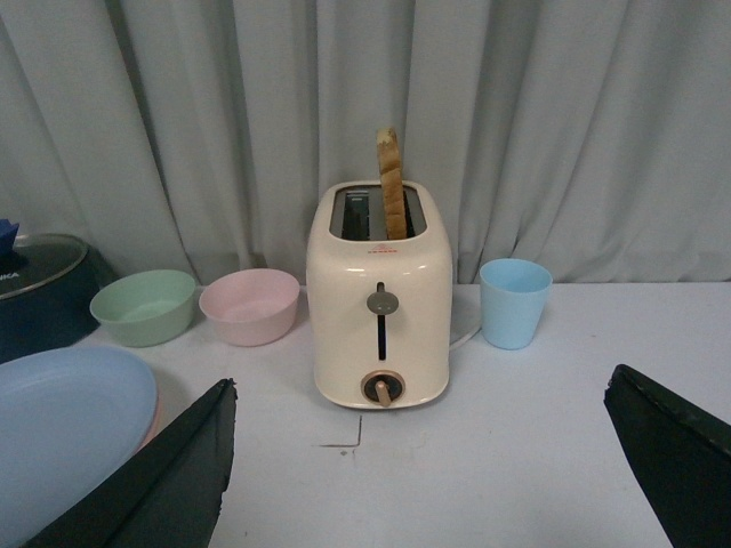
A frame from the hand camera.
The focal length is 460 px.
### In this picture, how far from the camera is the surface at (x=43, y=145)?
528 millimeters

### What distance is the surface at (x=564, y=194) from the camera at?
545 millimeters

### Between the surface at (x=128, y=368) and the surface at (x=442, y=187), how far is it?
387 millimeters

### Which is the closer of the two, the surface at (x=128, y=368) or the surface at (x=442, y=187)?
The surface at (x=128, y=368)

